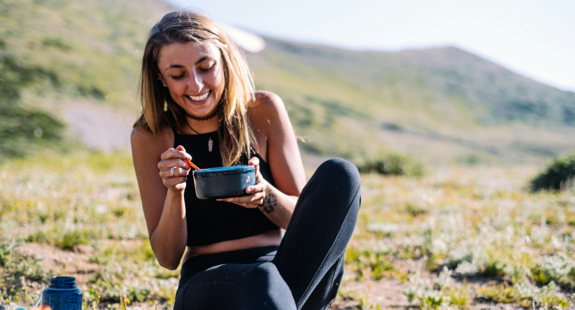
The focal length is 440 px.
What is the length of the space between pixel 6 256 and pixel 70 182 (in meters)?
4.40

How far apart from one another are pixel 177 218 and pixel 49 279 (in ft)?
5.19

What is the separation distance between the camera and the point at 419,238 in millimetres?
4797

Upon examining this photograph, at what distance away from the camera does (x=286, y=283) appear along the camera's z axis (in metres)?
1.94

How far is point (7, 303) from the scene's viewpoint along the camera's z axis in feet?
8.44

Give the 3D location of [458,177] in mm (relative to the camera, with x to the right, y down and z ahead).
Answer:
(3890, 507, 10031)

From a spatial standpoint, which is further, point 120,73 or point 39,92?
point 120,73

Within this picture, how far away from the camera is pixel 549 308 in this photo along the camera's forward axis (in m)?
2.75

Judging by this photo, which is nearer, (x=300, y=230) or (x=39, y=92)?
(x=300, y=230)

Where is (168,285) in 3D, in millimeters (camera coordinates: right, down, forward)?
(-888, 982, 3299)

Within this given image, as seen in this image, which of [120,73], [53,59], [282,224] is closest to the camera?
[282,224]

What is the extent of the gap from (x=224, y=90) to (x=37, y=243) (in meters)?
2.67

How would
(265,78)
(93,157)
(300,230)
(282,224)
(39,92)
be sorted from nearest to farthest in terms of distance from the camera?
(300,230)
(282,224)
(93,157)
(39,92)
(265,78)

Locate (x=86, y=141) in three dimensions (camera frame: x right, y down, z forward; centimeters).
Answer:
(-834, -57, 1828)

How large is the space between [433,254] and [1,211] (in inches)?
178

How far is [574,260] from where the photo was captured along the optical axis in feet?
11.6

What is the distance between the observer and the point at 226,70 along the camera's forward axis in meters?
2.60

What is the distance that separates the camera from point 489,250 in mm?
3930

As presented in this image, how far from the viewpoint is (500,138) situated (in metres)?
52.4

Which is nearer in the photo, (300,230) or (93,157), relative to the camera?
(300,230)

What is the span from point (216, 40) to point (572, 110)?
78.2 m

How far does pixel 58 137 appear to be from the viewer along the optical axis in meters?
17.4

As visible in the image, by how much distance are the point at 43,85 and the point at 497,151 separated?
135 ft
